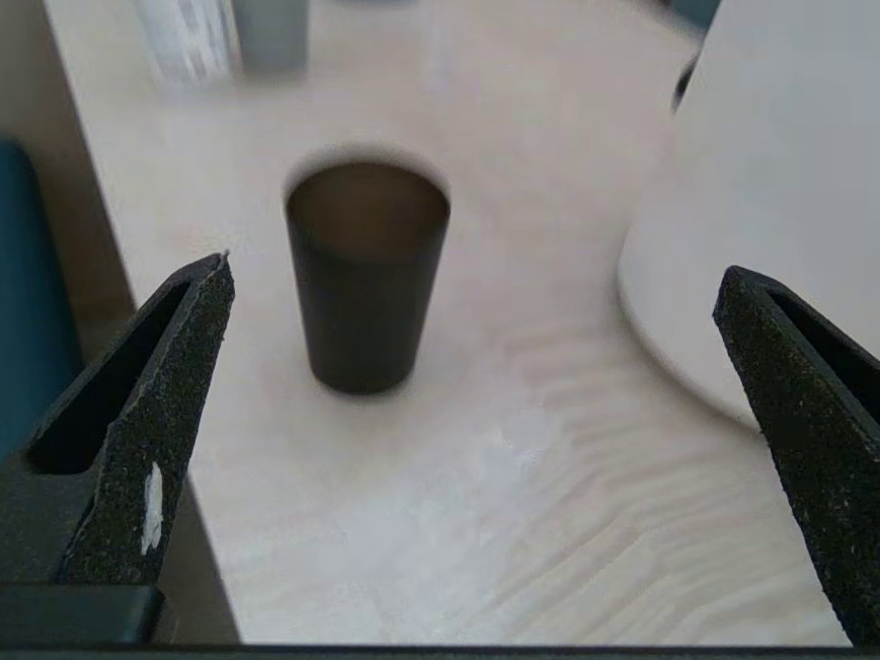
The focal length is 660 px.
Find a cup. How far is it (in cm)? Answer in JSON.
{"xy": [366, 276], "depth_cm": 28.6}
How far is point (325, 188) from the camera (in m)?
0.313
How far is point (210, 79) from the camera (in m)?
0.567
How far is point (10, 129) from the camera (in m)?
1.053
